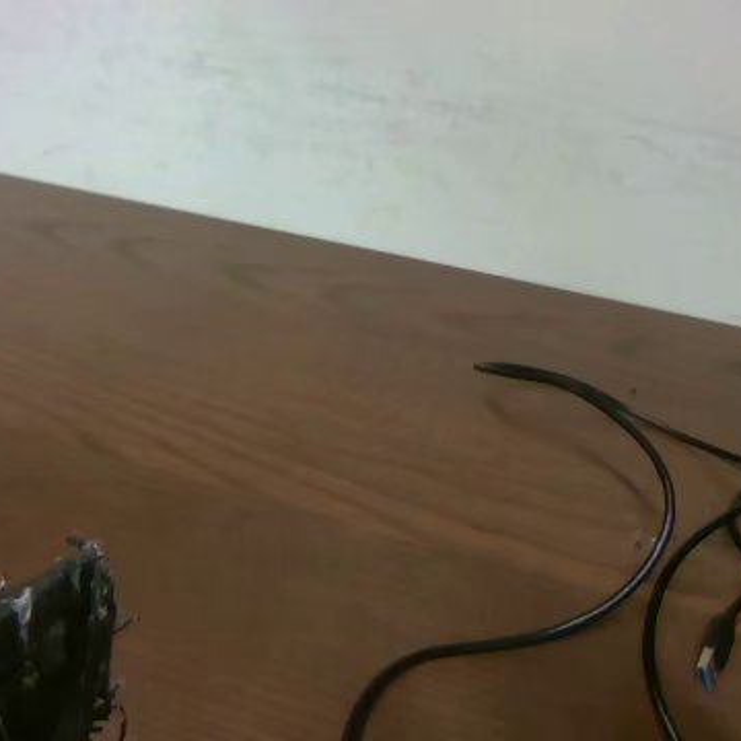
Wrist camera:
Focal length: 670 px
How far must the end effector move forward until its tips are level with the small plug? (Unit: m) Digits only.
0.150
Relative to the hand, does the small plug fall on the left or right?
right
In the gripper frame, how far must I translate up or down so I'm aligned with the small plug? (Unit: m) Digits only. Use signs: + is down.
0.161
